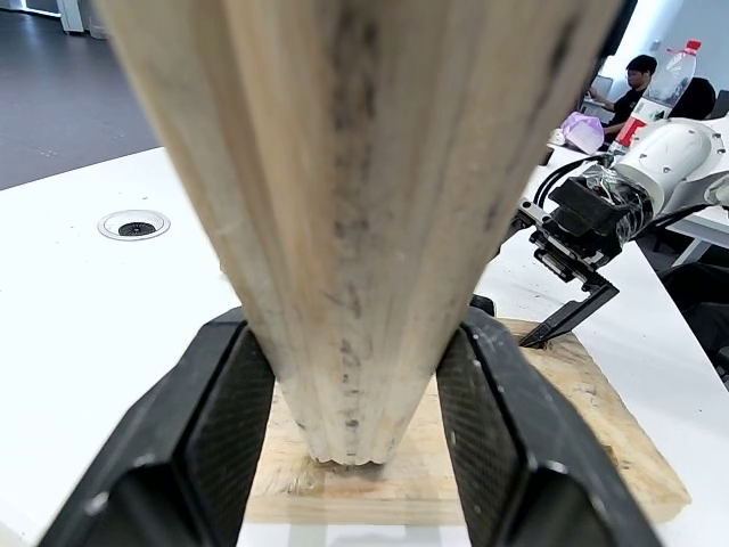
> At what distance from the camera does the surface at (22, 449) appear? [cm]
16.1 cm.
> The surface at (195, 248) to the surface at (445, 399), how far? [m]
0.290 m.
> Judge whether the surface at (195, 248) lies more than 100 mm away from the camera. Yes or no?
Yes.
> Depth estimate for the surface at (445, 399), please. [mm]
81 mm.
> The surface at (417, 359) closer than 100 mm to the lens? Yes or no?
Yes.
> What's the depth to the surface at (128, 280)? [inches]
10.2 in.
